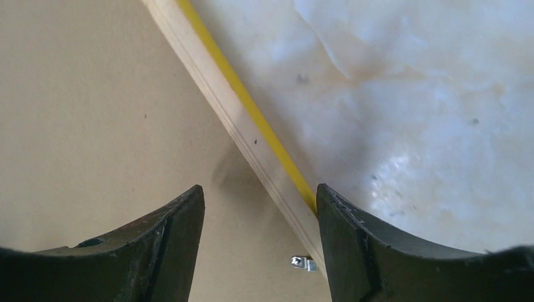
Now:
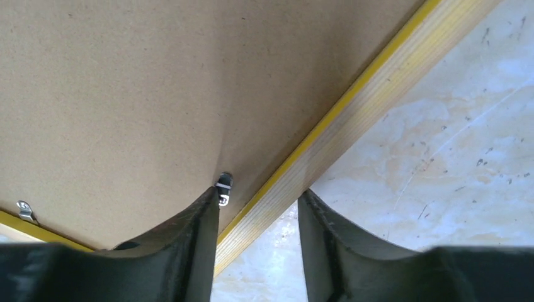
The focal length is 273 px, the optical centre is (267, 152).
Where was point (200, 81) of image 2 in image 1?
out of view
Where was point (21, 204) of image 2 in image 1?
out of view
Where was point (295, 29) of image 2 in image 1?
out of view
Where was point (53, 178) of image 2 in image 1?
out of view
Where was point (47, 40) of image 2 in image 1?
out of view
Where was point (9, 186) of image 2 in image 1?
out of view
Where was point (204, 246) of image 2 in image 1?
on the gripper
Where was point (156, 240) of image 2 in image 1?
on the gripper
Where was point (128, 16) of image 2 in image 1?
out of view
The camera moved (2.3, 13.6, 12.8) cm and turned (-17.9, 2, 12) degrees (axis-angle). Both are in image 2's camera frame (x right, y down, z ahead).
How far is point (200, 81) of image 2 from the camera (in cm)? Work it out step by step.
Match in image 1: out of view, so can't triangulate
Depth: about 12.5 cm
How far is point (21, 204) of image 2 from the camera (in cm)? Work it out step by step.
Match in image 1: out of view, so can't triangulate
Depth: about 18.6 cm
